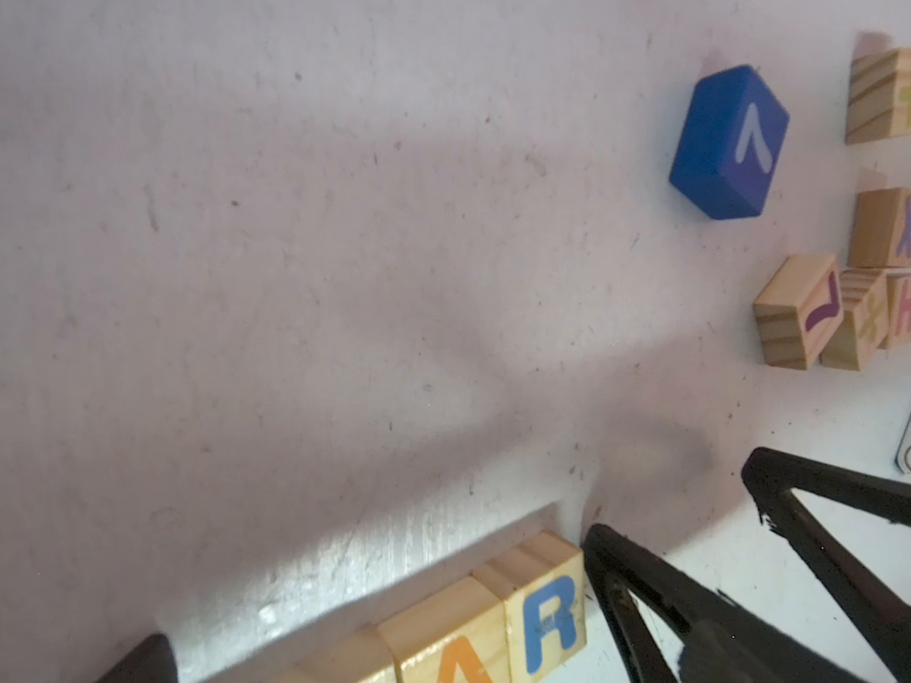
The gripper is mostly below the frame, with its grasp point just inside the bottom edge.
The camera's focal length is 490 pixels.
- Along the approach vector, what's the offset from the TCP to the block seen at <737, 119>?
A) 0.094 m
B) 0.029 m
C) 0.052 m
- A
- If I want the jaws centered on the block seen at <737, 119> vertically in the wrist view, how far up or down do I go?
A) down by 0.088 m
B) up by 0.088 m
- B
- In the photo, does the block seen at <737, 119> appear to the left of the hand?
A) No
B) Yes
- A
